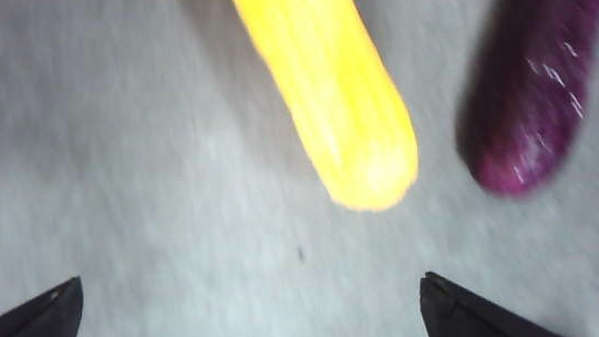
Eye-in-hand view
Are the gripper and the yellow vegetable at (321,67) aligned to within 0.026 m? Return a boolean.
False

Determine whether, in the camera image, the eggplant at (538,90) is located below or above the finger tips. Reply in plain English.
The eggplant at (538,90) appears above the finger tips in the camera image.

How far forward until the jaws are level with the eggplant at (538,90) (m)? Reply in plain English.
It's 0.096 m.

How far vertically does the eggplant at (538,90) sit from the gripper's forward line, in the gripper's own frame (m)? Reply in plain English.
Shift 0.037 m up to line up.

